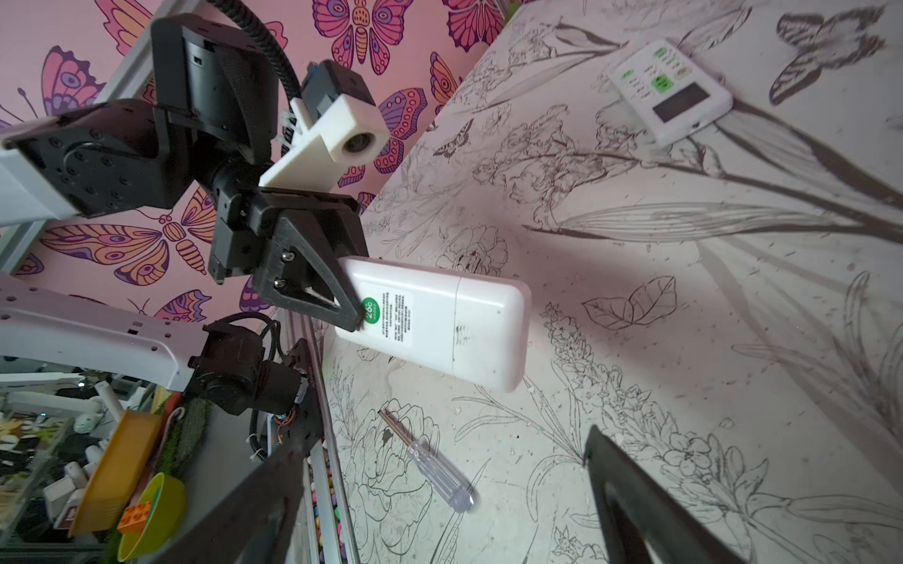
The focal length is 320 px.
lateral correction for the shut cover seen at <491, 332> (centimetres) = 2.5 right
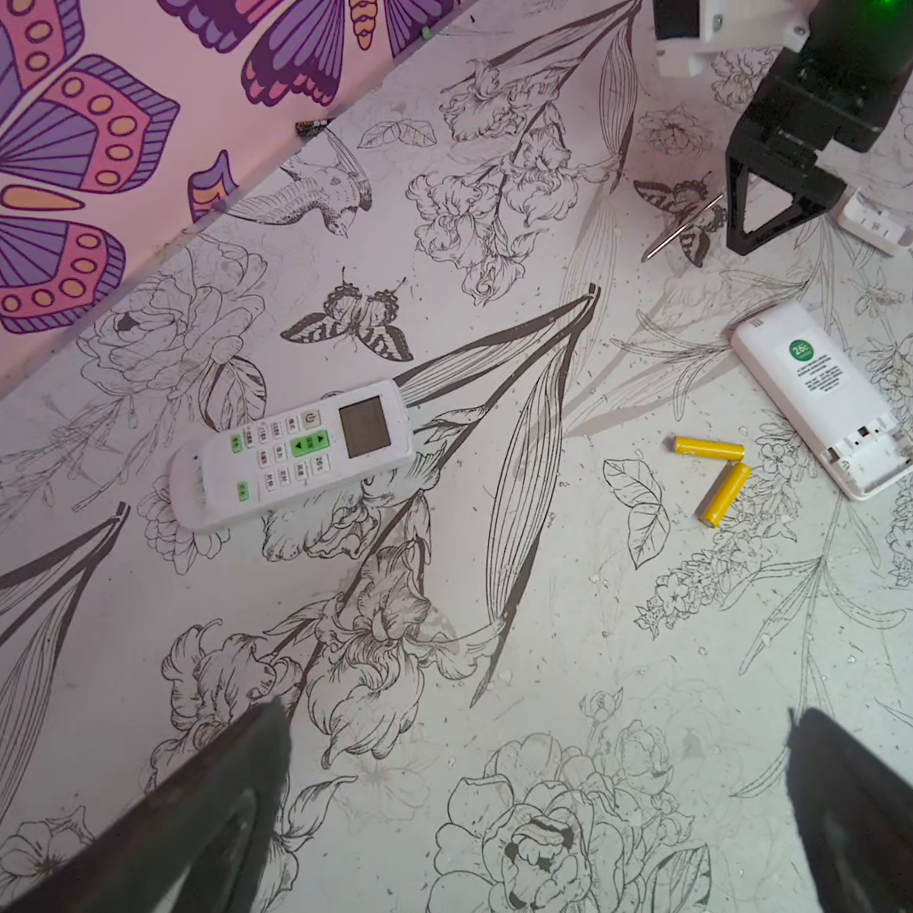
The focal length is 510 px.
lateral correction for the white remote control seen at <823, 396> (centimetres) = 18.8 right
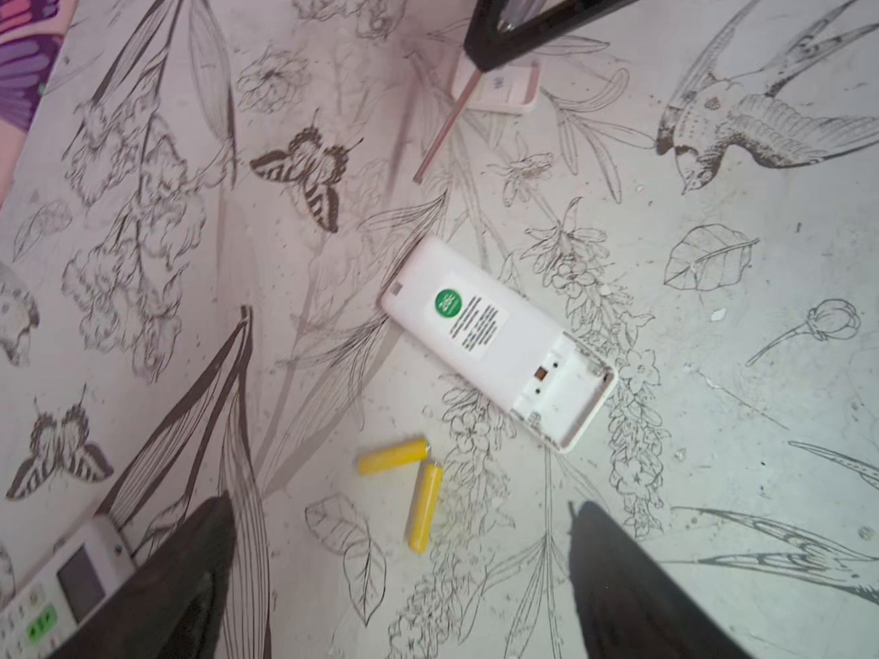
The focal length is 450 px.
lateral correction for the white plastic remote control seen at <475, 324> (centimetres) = 4.6 right
